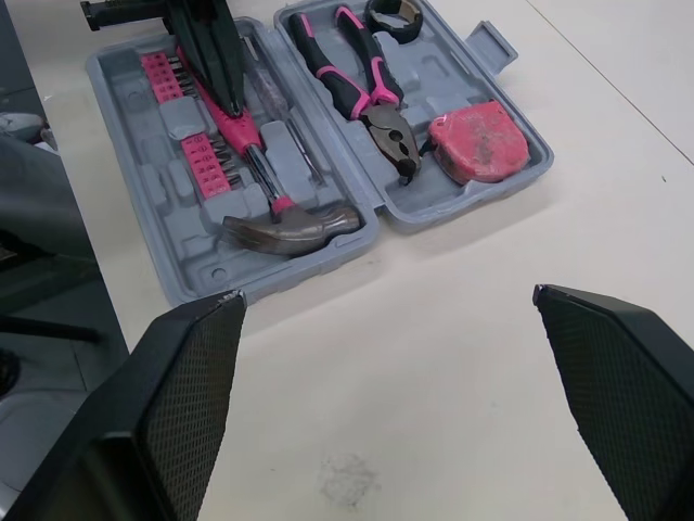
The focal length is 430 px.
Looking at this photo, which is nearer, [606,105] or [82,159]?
[82,159]

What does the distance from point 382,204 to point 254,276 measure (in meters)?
0.09

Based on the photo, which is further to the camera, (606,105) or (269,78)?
(606,105)

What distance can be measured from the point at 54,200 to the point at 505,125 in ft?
1.23

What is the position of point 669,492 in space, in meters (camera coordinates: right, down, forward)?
(0.047, 0.033, 0.061)

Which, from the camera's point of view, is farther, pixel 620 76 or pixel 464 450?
pixel 620 76

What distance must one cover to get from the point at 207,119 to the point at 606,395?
26.2cm

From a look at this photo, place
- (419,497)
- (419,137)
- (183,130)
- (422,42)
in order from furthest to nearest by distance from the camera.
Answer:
(422,42)
(419,137)
(183,130)
(419,497)

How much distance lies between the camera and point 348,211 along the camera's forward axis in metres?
0.25

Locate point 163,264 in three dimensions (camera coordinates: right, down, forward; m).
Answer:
(-0.098, 0.001, 0.226)

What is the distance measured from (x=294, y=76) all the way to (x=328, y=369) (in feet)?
0.64

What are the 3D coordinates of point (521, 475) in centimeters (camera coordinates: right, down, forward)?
(8.8, 10.8, 21.6)

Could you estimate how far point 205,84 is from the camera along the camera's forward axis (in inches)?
10.29

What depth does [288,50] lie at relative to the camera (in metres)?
0.30

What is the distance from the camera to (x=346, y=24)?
0.32 meters

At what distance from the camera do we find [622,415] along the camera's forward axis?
0.07 meters

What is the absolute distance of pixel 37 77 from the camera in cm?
29.0

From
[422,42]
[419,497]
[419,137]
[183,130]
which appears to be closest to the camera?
[419,497]

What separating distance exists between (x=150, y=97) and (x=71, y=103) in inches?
2.19

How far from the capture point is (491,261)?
0.27m

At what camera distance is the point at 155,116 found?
0.27 meters

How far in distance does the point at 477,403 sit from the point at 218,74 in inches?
9.45

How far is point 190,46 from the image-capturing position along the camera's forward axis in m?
0.25
